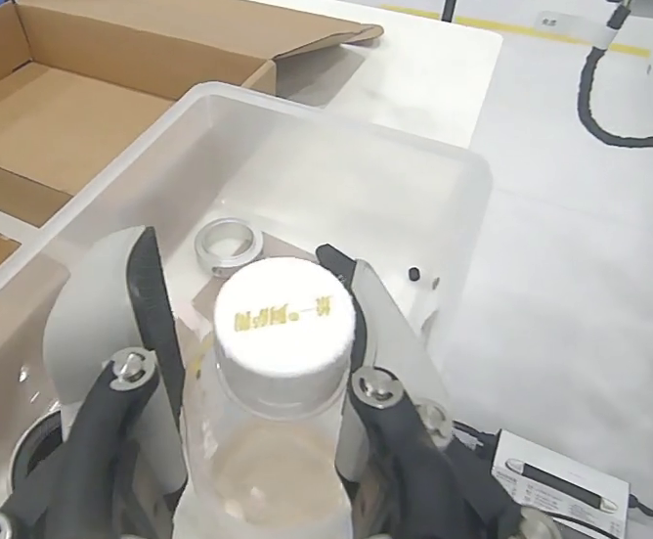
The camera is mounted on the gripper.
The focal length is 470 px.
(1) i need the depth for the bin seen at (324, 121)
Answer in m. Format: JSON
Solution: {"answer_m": 0.285}
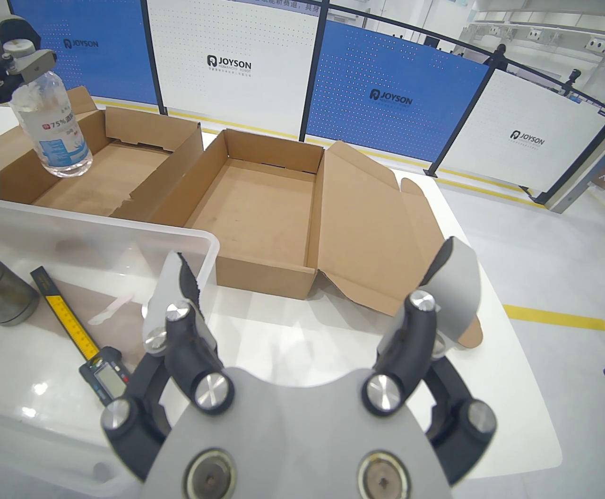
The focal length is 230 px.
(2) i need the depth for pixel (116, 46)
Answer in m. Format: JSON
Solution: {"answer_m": 1.886}
